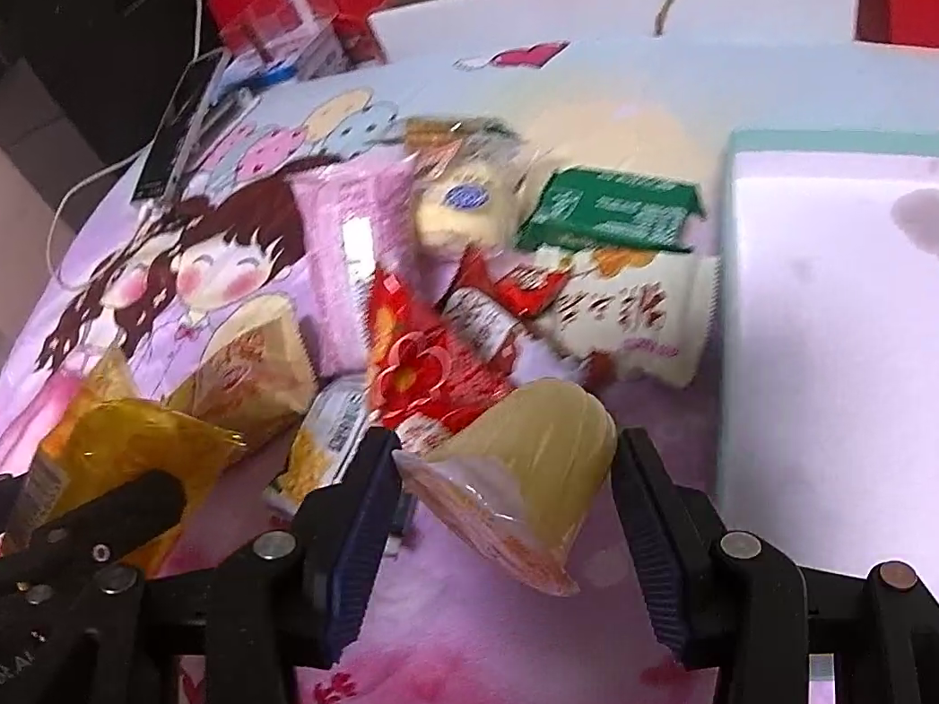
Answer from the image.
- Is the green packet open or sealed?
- The green packet looks sealed.
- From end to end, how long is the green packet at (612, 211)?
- 78 mm
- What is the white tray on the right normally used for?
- It is normally used for holding or carrying things.
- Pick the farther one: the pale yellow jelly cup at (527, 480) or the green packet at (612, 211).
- the green packet
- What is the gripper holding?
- A pale yellow jelly cup
